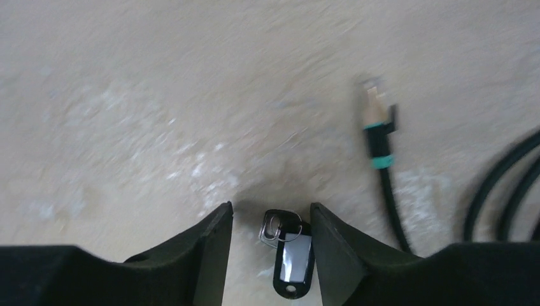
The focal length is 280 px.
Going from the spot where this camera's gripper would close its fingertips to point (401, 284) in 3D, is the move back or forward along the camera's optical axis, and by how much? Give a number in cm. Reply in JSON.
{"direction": "back", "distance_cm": 10.1}

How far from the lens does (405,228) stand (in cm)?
15.0

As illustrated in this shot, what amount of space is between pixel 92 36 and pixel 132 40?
0.024 meters

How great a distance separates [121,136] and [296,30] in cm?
11.3

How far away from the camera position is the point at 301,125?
5.83 inches

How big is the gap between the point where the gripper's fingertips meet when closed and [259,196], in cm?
1.0

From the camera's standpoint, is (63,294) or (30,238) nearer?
(63,294)

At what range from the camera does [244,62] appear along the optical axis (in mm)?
147

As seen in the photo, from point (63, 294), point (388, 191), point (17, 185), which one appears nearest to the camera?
point (63, 294)

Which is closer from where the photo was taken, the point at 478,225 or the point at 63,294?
the point at 63,294

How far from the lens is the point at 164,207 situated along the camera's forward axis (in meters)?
0.160

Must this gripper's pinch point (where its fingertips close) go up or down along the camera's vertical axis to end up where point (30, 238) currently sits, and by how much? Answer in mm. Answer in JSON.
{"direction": "down", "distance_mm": 25}

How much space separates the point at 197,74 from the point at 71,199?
0.108 m

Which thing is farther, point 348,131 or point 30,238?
point 30,238

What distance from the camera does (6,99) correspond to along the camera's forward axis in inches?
6.30

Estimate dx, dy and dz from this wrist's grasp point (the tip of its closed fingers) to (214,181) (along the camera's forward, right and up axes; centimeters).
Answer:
(0.7, -3.2, 1.2)

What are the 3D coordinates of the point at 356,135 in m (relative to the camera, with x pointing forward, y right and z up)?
(0.146, 0.043, 0.011)

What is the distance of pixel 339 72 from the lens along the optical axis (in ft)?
0.471

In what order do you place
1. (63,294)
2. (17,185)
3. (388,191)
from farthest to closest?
(17,185)
(388,191)
(63,294)

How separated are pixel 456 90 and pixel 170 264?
0.151 meters

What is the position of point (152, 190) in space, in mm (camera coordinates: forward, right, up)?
(159, -71, -19)

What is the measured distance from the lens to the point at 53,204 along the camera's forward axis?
0.542 feet

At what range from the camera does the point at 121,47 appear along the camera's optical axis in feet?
0.496

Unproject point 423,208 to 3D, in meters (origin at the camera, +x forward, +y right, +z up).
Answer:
(0.148, 0.080, -0.028)

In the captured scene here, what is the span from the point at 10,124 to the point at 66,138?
0.117 ft

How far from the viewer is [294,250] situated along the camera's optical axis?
150 millimetres
